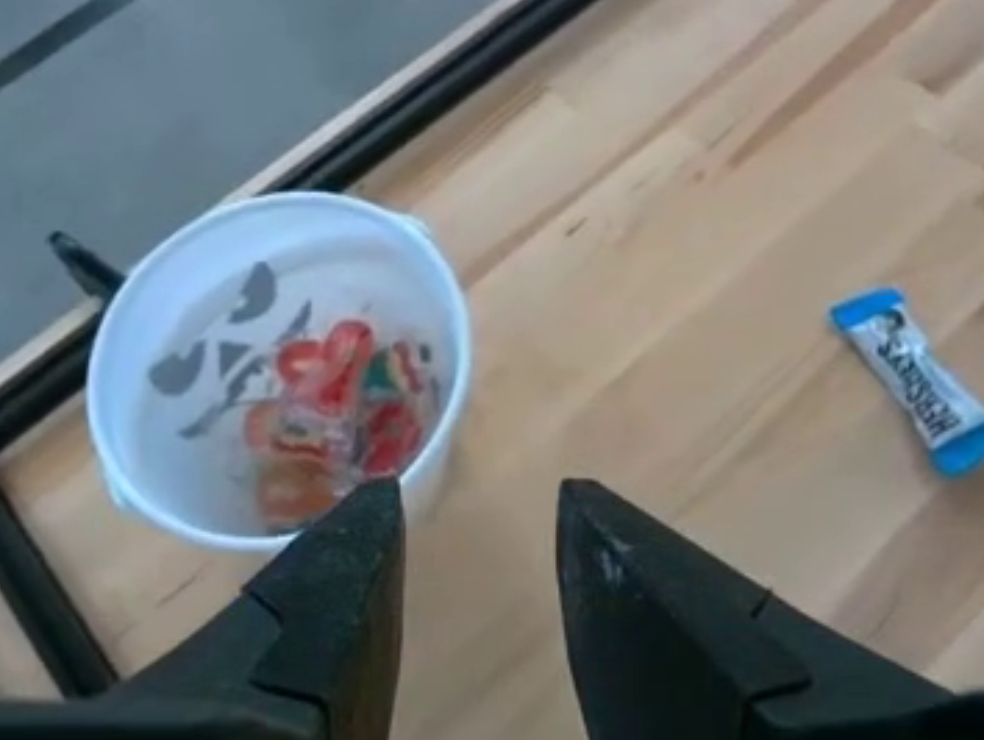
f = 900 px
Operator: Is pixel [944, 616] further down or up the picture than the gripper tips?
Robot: In the picture, pixel [944, 616] appears further down.
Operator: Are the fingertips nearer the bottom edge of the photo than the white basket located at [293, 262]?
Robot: Yes.
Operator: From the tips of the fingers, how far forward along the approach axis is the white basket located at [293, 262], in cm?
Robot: Approximately 29.7 cm.
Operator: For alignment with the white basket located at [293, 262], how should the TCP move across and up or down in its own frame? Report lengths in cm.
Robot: The in-plane displacement from the gripper axis to the white basket located at [293, 262] amounts to 6.1 cm left and 3.7 cm down.
